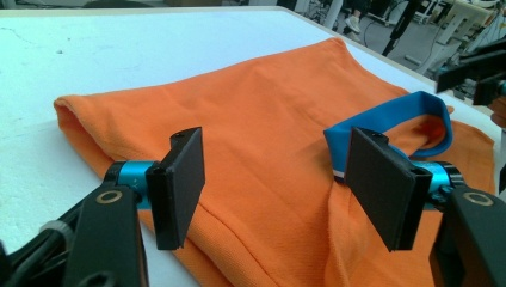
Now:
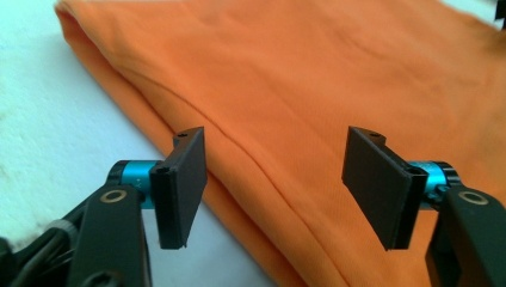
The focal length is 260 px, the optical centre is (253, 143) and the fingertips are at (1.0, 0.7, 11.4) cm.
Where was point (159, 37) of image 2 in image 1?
[146, 123]
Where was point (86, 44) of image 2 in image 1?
[81, 134]
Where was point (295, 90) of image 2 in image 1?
[265, 164]
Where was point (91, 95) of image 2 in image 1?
[84, 179]
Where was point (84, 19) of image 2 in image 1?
[82, 115]
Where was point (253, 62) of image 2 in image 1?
[229, 141]
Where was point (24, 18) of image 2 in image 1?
[20, 109]
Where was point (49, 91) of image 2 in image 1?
[45, 178]
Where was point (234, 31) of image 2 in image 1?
[211, 113]
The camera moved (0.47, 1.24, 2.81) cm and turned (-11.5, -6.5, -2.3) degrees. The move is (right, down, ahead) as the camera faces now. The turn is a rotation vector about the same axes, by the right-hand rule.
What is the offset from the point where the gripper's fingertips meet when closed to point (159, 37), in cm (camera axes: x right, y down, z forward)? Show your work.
Match in image 1: (146, 123)
Lens distortion: small
With the camera's turn undone = (146, 123) rotated by (11.5, 6.5, 2.3) degrees = (178, 67)
Disparity in y = 67 - 37 = 30 px
Pixels from centre = 67 - 143 = -76 px
Depth = (focal length * move down - pixels from centre * move ahead) / disparity = (260 * 1.24 - (-76) * 2.81) / 30 = (322.4 - (-213.56)) / 30 = 535.96 / 30 = 17.9 cm
Right of the camera = (x - centre x) * depth / focal length = (159 - 253) * 17.9 / 260 = -6.5 cm
Down from the camera = (y - centre y) * depth / focal length = (37 - 143) * 17.9 / 260 = -7.3 cm
Offset = (right, down, depth) - fingertips = (-6.5, -7.3, 17.9) - (1.0, 0.7, 11.4) = (-7.5, -8.0, 6.5) cm
Between the fingers? no
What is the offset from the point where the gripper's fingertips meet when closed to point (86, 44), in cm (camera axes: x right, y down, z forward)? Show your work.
Match in image 1: (81, 134)
Lens distortion: small
With the camera's turn undone = (81, 134) rotated by (11.5, 6.5, 2.3) degrees = (118, 77)
Disparity in y = 77 - 44 = 33 px
Pixels from centre = 77 - 143 = -66 px
Depth = (focal length * move down - pixels from centre * move ahead) / disparity = (260 * 1.24 - (-66) * 2.81) / 33 = (322.4 - (-185.46)) / 33 = 507.86 / 33 = 15.4 cm
Right of the camera = (x - centre x) * depth / focal length = (86 - 253) * 15.4 / 260 = -9.9 cm
Down from the camera = (y - centre y) * depth / focal length = (44 - 143) * 15.4 / 260 = -5.9 cm
Offset = (right, down, depth) - fingertips = (-9.9, -5.9, 15.4) - (1.0, 0.7, 11.4) = (-10.9, -6.6, 4.0) cm
Between the fingers? no
